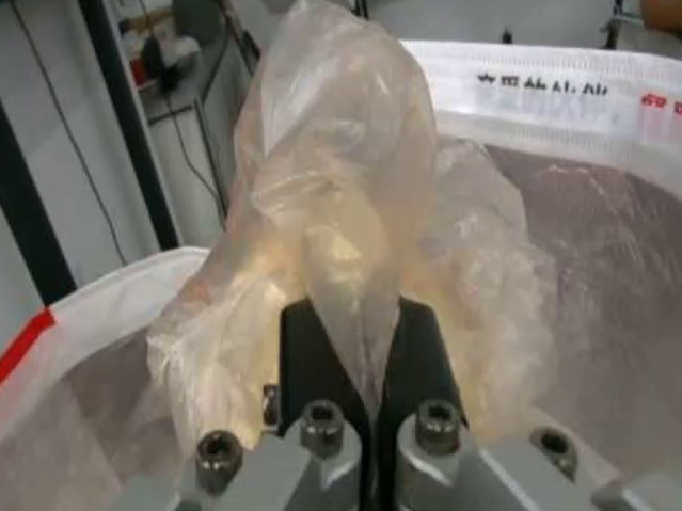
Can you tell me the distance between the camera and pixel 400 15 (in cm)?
260.7

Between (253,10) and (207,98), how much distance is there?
31.70 inches

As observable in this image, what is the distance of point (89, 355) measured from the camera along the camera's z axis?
10.39 inches

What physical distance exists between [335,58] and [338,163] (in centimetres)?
2.3

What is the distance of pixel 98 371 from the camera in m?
0.266

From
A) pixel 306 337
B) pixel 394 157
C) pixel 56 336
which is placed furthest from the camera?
pixel 56 336

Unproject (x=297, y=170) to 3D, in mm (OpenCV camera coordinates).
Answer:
(-11, -16, 130)

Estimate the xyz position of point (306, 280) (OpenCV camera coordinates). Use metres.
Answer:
(-0.008, 0.004, 0.121)

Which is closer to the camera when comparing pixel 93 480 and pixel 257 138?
pixel 257 138

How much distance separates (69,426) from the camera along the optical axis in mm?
257

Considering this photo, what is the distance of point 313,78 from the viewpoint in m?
0.137

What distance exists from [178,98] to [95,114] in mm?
600

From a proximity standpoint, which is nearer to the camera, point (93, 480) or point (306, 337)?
point (306, 337)

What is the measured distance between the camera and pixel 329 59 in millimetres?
137

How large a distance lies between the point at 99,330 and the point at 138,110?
3.645 feet

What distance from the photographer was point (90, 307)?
26.5 cm

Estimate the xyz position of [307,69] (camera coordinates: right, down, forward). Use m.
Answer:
(-0.009, -0.036, 0.138)

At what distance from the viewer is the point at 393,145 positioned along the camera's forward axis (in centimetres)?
13.4

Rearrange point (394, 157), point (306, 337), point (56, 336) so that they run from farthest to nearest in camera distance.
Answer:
point (56, 336) > point (394, 157) > point (306, 337)

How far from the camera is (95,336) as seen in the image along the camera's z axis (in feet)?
0.873

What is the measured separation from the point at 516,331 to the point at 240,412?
0.235 ft

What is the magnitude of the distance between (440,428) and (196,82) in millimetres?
1876
